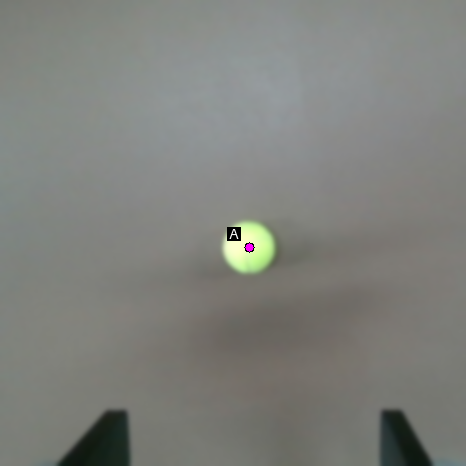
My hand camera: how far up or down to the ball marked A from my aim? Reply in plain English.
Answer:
On the wrist cam picture, the ball marked A is away from where the fingers aim, vertically, by 39 millimetres up.
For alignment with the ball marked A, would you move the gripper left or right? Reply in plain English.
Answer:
The side of the gripper that the ball marked A is on is the left.
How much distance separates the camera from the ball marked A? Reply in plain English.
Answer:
The camera depth at the ball marked A is 529 millimetres.
